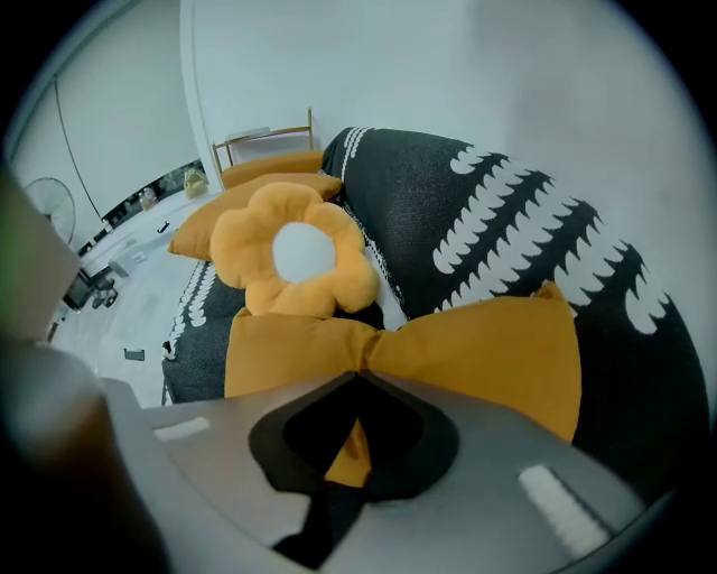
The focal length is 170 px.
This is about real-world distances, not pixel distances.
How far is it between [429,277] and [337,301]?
153 mm

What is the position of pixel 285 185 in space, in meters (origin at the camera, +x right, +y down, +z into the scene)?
(-0.139, -0.193, 0.288)

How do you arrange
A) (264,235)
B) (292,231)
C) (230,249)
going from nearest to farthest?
1. (230,249)
2. (264,235)
3. (292,231)

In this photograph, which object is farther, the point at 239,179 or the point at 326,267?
the point at 239,179

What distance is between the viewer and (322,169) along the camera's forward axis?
2.510 feet

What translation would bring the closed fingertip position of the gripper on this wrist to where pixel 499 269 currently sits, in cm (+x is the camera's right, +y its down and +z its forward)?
(16.8, -7.0, 5.2)

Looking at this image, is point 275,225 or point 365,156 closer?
point 275,225

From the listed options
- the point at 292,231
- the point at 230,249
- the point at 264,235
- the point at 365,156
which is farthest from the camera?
the point at 365,156

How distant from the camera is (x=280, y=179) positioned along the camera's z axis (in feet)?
1.705

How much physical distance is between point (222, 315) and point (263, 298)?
0.145 meters

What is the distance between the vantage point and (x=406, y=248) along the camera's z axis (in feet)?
0.999

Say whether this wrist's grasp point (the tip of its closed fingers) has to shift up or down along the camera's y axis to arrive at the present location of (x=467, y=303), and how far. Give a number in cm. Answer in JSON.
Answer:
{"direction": "up", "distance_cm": 2.9}

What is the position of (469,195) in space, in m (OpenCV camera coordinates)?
(0.149, -0.118, 0.184)

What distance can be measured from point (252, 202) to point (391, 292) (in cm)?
32.3

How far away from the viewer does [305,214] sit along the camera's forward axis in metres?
0.303

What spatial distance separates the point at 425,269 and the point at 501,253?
12.1 centimetres

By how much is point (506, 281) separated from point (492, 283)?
0.017 m

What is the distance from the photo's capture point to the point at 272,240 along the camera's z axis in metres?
0.269

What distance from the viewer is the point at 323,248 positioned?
313 mm

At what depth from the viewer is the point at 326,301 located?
0.267m

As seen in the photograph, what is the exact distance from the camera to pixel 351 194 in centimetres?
54.0

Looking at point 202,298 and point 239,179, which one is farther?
point 239,179

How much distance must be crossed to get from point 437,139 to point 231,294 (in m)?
0.522

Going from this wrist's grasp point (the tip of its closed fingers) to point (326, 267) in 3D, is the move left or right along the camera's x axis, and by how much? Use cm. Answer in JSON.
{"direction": "left", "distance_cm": 4.8}

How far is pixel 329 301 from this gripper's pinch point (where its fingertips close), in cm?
17.0

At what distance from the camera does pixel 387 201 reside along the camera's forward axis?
13.90 inches

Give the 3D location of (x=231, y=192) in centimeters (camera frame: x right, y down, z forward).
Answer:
(-39.8, -29.4, 42.7)
